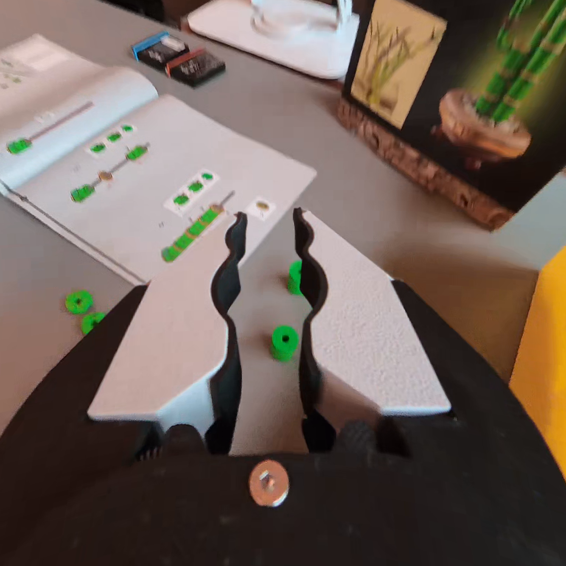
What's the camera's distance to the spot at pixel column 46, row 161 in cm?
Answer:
27.8
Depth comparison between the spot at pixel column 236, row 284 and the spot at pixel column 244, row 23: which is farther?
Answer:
spot at pixel column 244, row 23
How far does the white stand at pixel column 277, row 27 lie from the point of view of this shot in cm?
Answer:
40.2
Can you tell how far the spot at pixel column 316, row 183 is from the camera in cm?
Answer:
29.9
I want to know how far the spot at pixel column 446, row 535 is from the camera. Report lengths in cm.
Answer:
5.0
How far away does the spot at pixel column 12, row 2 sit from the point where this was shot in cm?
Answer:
40.3
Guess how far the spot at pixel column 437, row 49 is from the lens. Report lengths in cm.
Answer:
23.1
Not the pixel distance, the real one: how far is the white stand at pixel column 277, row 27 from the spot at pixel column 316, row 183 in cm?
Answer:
26.3
